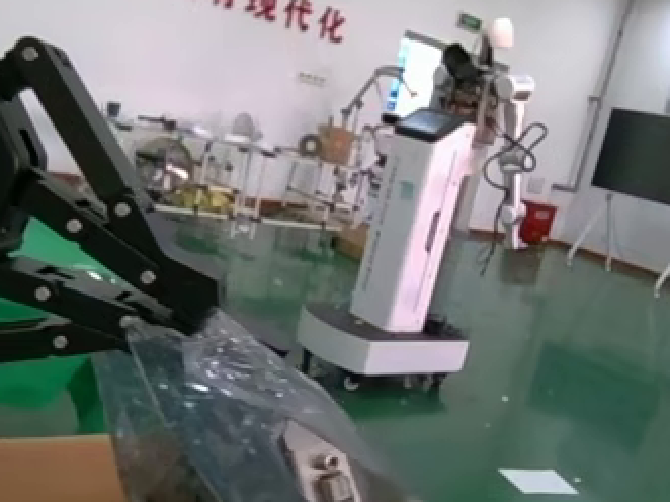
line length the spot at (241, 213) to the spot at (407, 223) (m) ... 3.22
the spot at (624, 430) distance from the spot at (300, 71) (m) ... 4.13
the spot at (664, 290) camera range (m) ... 7.74
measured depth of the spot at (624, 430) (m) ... 3.68
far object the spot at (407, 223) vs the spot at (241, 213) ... spot at (241, 213)
